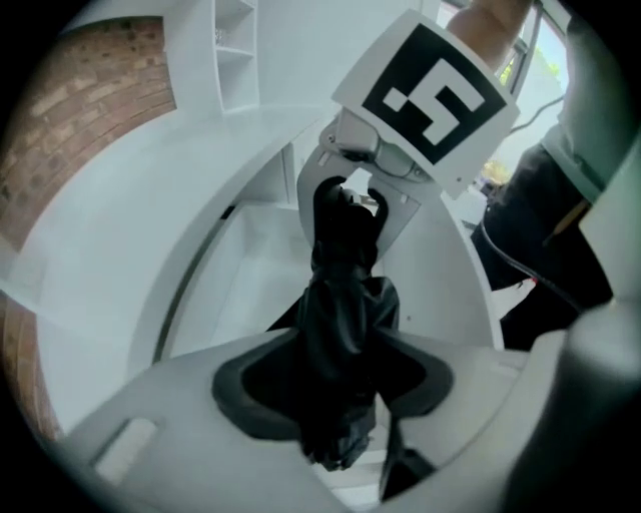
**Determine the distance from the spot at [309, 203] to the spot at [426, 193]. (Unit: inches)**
4.1

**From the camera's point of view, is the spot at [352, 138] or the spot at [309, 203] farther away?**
spot at [309, 203]

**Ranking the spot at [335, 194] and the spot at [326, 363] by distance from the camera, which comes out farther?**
spot at [335, 194]

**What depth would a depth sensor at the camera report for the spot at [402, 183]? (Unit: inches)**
3.9

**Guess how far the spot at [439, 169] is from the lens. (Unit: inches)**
2.6

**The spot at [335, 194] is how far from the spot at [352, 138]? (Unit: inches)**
3.8

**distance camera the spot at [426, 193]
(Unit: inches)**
3.8

